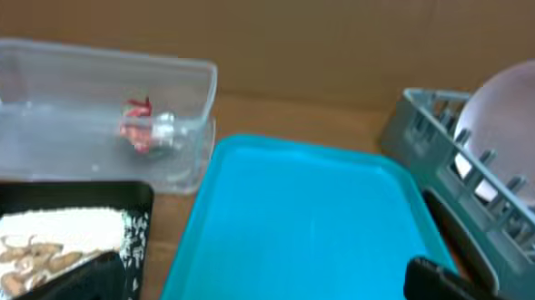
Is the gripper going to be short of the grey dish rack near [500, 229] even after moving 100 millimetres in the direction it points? yes
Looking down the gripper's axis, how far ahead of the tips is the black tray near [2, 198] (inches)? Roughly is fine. about 7 inches
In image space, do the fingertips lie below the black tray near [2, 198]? yes
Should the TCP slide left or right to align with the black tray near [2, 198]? left
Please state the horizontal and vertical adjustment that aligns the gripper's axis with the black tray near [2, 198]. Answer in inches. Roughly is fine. 11 inches left, 4 inches down
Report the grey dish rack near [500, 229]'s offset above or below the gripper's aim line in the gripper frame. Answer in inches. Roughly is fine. 5 inches down
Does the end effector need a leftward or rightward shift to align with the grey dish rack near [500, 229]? right
